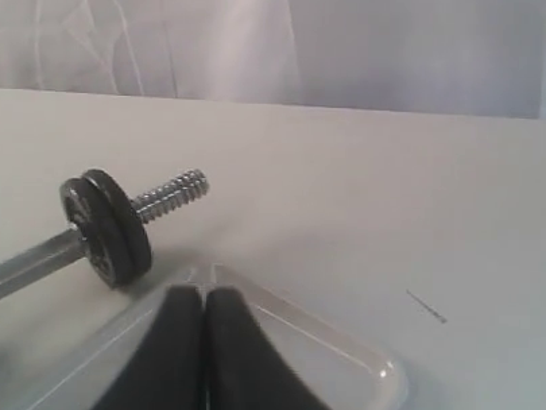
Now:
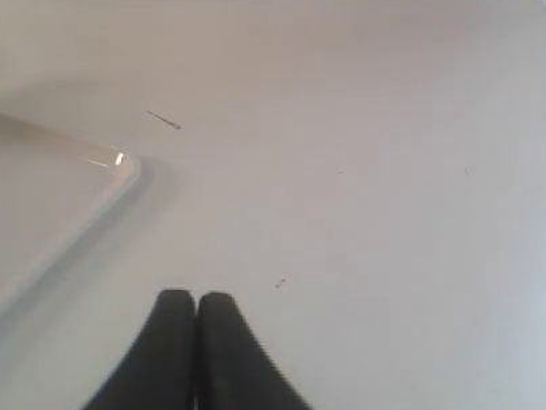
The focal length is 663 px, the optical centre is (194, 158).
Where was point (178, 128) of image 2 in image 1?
[442, 322]
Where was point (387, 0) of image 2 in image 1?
out of view
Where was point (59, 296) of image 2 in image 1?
out of view
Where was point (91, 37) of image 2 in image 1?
[336, 171]
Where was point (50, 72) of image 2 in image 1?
[298, 218]
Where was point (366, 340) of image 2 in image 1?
out of view
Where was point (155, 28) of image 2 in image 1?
[405, 164]
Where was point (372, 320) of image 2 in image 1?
out of view
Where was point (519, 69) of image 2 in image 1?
out of view
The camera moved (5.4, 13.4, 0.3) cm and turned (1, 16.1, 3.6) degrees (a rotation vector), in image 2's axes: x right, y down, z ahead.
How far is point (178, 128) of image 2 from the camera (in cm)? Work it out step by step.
In image 1: (442, 322)
Lens distortion: small
Corrected for the turn = (442, 322) rotated by (-1, -16.1, -3.6) degrees = (255, 314)
Parallax in y = 314 - 128 = 186 px
Pixels from centre = 314 - 158 = 156 px
Depth = (focal length * move down - pixels from centre * move ahead) / parallax = (663 * 13.4 - 156 * 0.3) / 186 = (8884.2 - 46.8) / 186 = 8837.4 / 186 = 47.5 cm
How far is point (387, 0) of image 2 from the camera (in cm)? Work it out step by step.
In image 1: out of view, so can't triangulate
Depth by eye ≈ 66.6 cm
